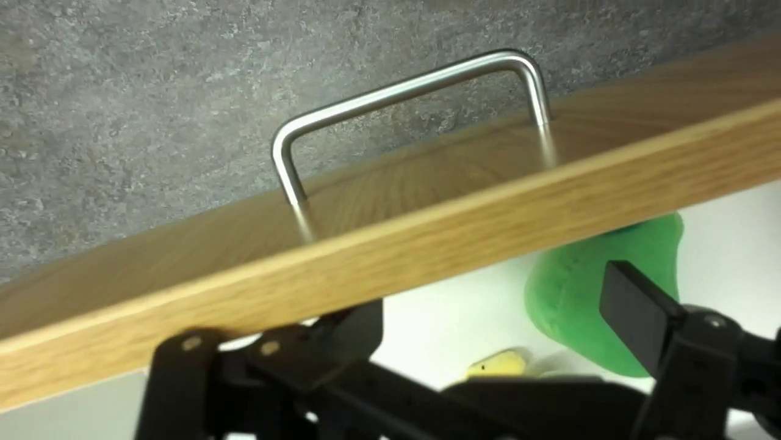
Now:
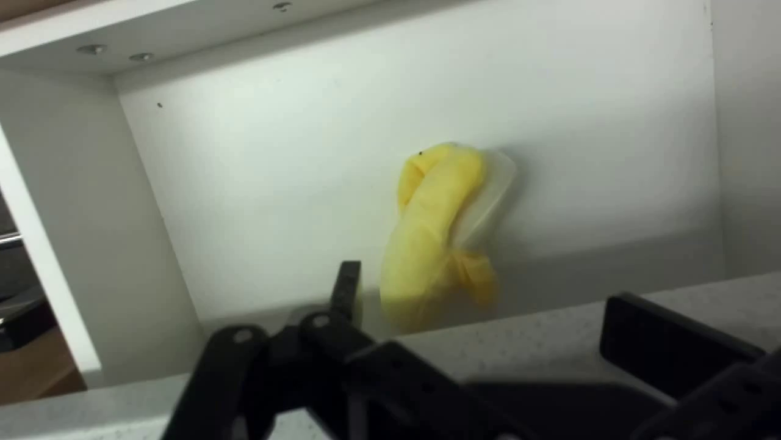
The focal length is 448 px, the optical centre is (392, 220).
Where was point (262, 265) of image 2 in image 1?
out of view
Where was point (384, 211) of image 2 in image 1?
hidden
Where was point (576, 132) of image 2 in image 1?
hidden
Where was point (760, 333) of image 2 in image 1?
on the gripper
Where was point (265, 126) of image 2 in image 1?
hidden
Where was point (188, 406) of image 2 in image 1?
on the gripper
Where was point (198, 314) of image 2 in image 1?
out of view
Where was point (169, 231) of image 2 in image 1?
out of view
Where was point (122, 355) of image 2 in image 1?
out of view
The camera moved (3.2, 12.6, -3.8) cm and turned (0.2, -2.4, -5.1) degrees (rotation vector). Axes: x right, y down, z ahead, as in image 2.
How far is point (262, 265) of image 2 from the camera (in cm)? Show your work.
Match in image 1: out of view, so can't triangulate
Depth by eye: about 31.5 cm
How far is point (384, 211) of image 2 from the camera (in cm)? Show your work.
Match in image 1: hidden, so can't triangulate
Depth by eye: about 29.9 cm
